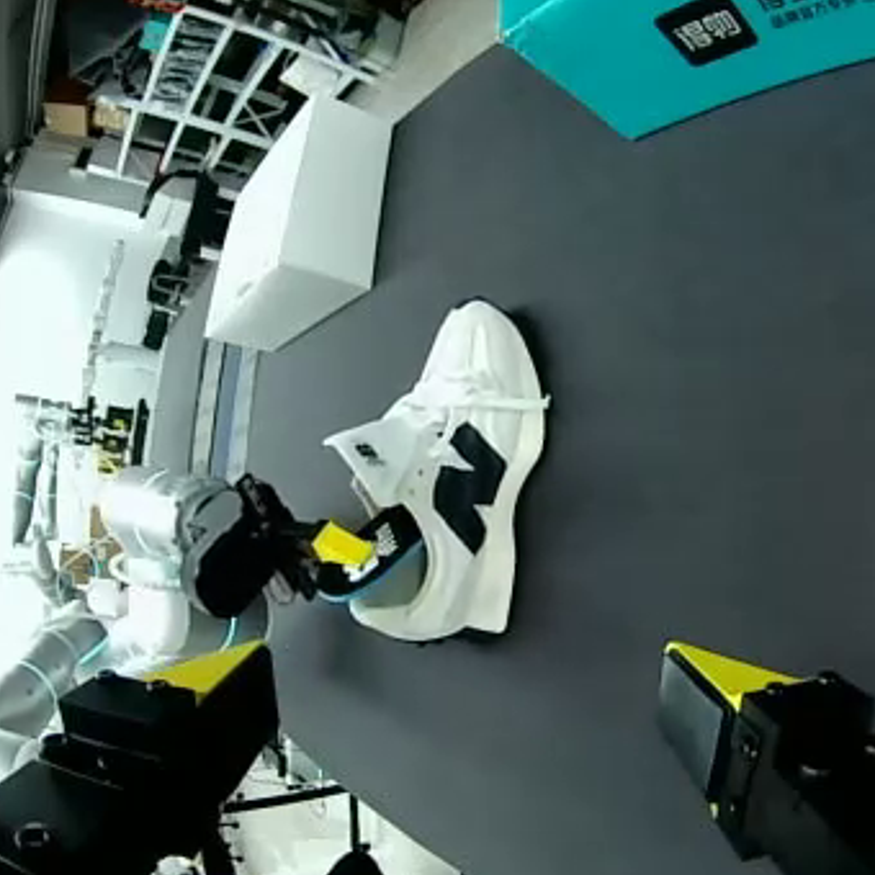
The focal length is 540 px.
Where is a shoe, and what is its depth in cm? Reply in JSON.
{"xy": [451, 454], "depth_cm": 40.8}
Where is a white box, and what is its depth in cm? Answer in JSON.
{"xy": [297, 258], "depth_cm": 62.1}
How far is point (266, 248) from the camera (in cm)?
65.3
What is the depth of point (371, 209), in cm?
70.0
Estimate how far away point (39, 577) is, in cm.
119.4
